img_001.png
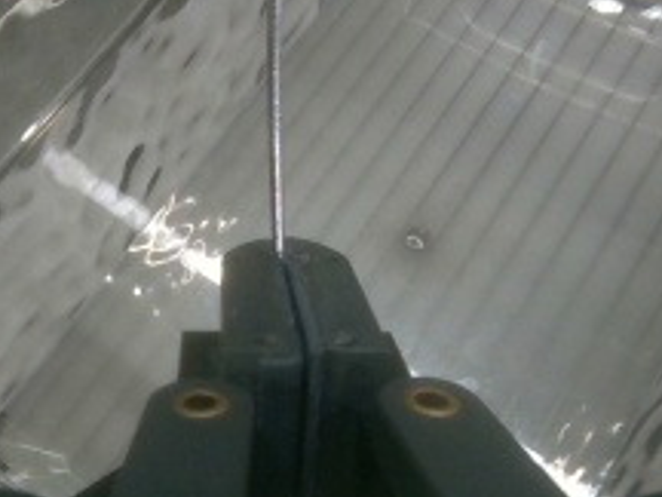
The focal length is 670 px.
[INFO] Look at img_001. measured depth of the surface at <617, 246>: 8 in
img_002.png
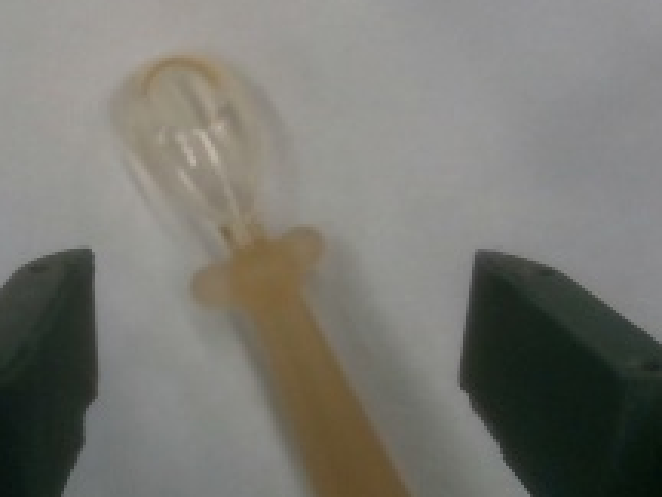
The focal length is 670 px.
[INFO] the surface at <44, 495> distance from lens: 3 in
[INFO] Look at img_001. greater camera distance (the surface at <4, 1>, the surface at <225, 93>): The surface at <225, 93>
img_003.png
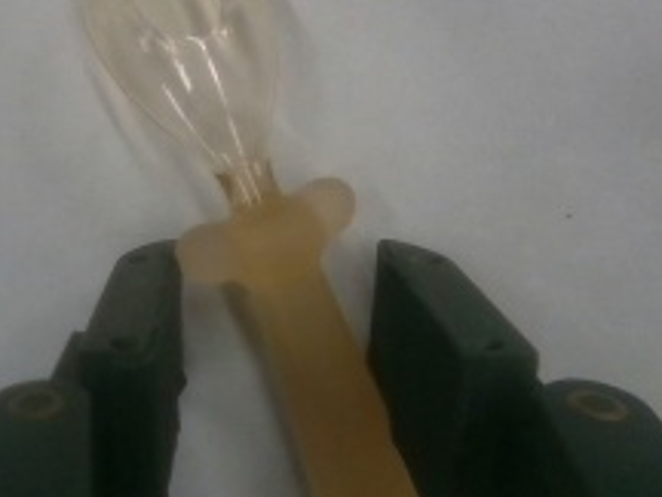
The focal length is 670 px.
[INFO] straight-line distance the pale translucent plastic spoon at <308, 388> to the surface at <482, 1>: 3 in
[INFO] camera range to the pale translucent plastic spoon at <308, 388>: 4 in
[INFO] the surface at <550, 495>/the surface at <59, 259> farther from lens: The surface at <59, 259>
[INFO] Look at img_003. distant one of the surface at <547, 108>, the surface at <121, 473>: The surface at <547, 108>
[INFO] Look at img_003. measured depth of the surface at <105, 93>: 4 in
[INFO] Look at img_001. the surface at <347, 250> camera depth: 8 in
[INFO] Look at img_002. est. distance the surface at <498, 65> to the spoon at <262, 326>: 3 in
